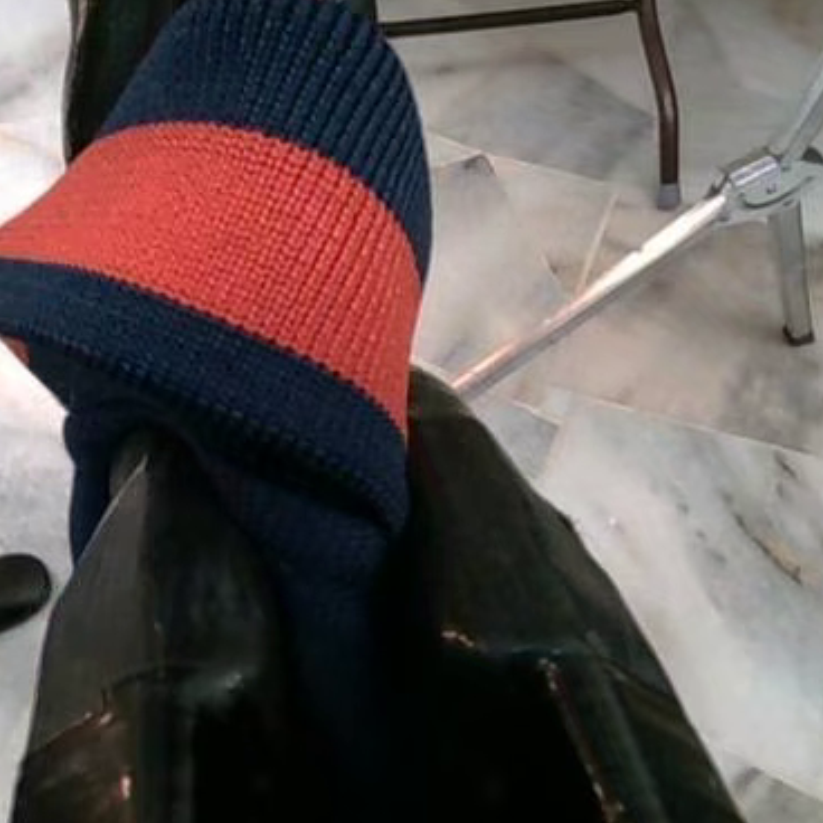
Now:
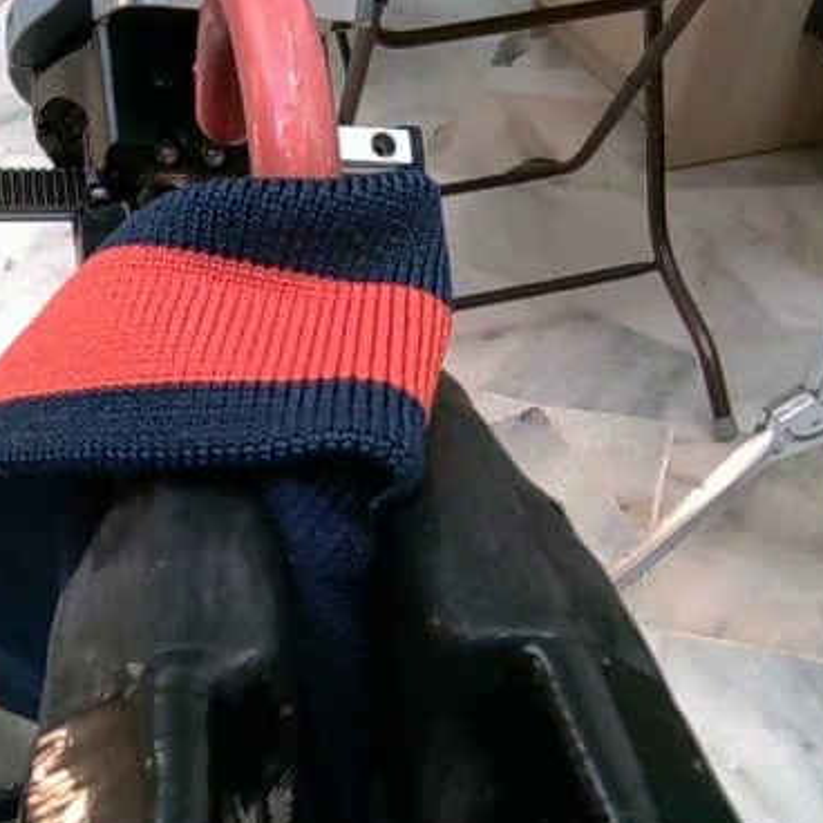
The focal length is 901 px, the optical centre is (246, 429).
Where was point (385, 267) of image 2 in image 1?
moved
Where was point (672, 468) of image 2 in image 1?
[608, 233]
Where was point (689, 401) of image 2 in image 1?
[639, 164]
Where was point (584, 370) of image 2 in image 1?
[537, 119]
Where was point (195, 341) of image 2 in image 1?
moved
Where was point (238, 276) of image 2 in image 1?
moved
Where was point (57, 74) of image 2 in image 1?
out of view
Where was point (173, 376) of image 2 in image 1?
moved
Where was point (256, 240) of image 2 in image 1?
moved
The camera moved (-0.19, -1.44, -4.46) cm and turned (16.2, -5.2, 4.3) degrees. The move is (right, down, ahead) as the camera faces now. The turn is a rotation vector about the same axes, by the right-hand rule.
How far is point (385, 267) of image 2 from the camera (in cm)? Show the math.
In image 1: it moved, so can't triangulate
Depth by eye ≈ 7.7 cm
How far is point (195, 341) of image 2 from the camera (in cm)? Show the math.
In image 1: it moved, so can't triangulate
Depth by eye ≈ 7.2 cm
